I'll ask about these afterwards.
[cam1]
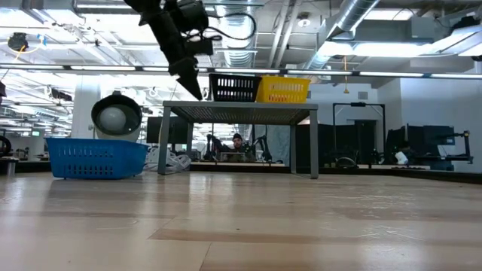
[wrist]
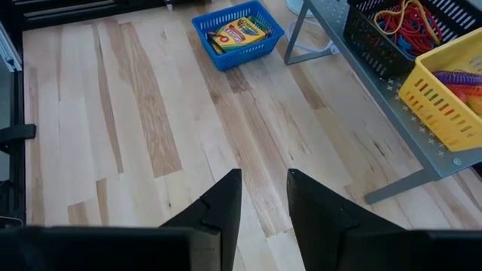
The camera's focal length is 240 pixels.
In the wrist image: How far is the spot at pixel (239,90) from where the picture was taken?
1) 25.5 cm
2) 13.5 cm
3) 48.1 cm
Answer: 3)
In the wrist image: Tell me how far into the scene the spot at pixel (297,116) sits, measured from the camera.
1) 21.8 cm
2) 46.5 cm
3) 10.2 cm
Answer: 2)
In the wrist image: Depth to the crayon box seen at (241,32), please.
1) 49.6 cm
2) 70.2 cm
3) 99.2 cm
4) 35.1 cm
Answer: 1)
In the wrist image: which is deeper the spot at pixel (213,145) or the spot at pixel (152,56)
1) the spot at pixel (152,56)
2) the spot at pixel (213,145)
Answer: 1)
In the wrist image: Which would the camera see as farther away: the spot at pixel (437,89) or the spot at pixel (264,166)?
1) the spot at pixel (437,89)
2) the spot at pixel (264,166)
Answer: 2)
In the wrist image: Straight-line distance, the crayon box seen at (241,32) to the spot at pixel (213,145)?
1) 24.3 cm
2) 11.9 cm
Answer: 1)
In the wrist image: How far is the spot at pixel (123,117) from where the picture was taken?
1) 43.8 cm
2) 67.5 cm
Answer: 1)
